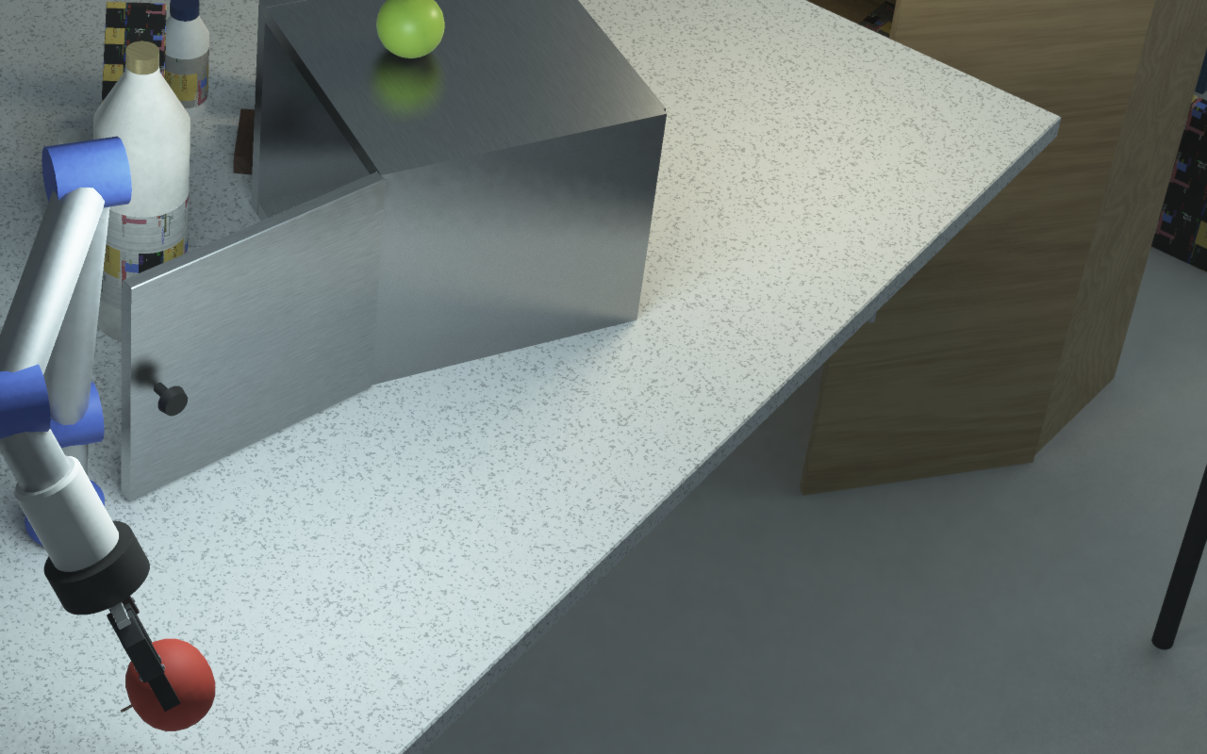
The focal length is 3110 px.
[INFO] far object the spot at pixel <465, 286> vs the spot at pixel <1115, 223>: spot at pixel <1115, 223>
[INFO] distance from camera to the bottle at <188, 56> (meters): 3.19
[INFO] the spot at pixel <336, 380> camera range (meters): 2.91
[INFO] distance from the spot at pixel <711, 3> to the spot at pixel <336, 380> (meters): 0.82
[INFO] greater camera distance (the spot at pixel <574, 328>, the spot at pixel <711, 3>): spot at pixel <711, 3>
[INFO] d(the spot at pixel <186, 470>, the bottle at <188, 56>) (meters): 0.55
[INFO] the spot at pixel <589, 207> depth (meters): 2.94
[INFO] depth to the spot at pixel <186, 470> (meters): 2.83
